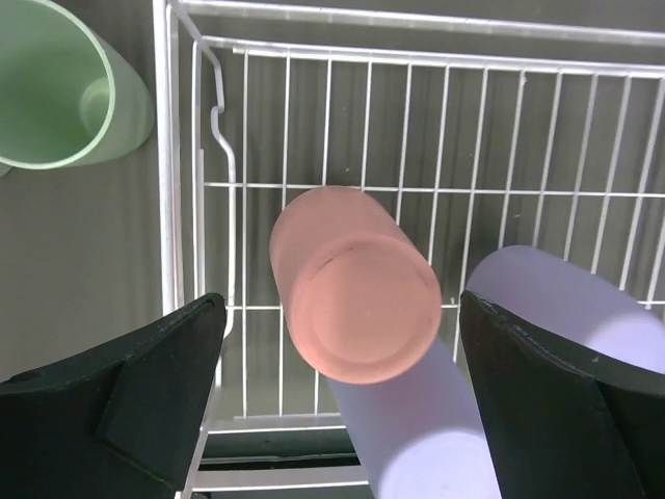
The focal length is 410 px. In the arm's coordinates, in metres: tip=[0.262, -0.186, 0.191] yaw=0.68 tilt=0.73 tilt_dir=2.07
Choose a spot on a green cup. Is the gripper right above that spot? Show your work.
Green cup: at (77, 106)
Spot straight below the gripper: (339, 300)
Offset right in the picture: about -0.161 m
Offset up in the picture: about 0.100 m
Picture right, in the arm's axes = (cos(yaw), sin(yaw)) = (cos(0.68), sin(0.68)) = (0.778, 0.629)
Picture up, in the arm's axes = (-sin(yaw), cos(yaw)) = (-0.629, 0.778)
Move = offset right * picture right + offset up * picture up = -0.161 * (0.778, 0.629) + 0.100 * (-0.629, 0.778) = (-0.188, -0.023) m
Target = tip + move = (0.262, -0.186) + (-0.188, -0.023) = (0.074, -0.209) m
Distance to move = sqrt((-0.188)^2 + (-0.023)^2) = 0.189 m
Lined up (within 0.02 m)? 0.189 >= 0.02, so no
